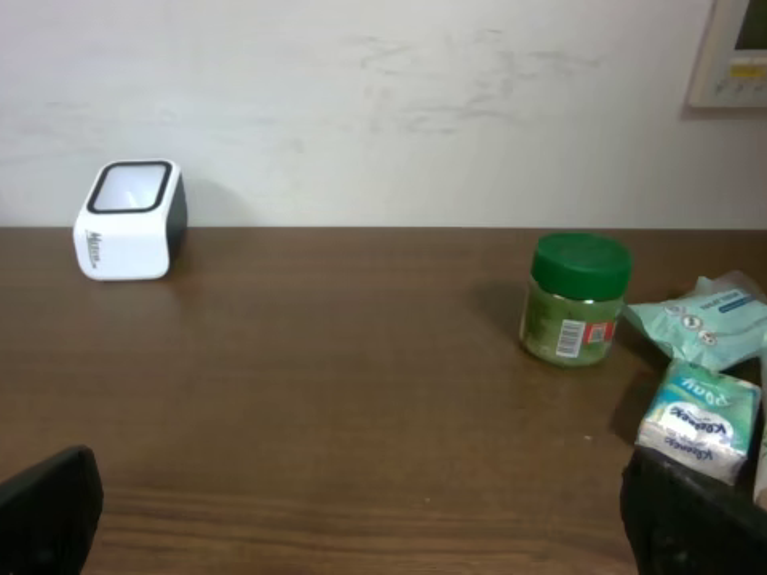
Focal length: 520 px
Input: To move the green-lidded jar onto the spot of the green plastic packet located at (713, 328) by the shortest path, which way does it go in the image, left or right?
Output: Right
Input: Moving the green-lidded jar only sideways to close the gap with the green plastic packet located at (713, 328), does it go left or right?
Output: Right
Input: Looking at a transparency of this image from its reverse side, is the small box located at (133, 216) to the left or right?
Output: Right
